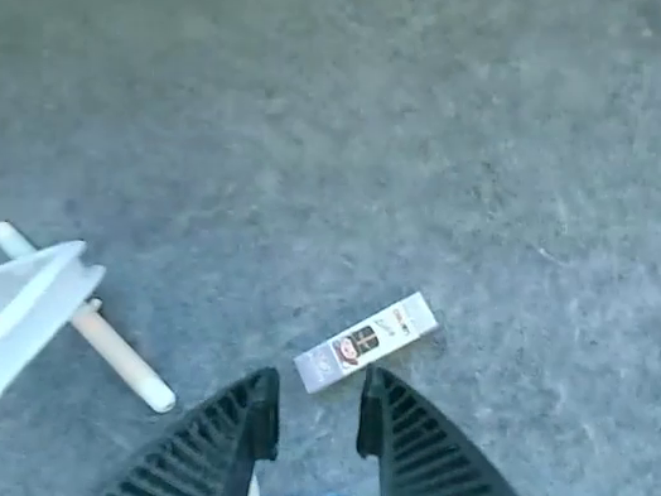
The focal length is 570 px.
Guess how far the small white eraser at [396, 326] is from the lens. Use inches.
9.1 inches.
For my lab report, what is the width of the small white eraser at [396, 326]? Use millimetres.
17 millimetres.
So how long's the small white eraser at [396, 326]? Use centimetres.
6.0 centimetres.
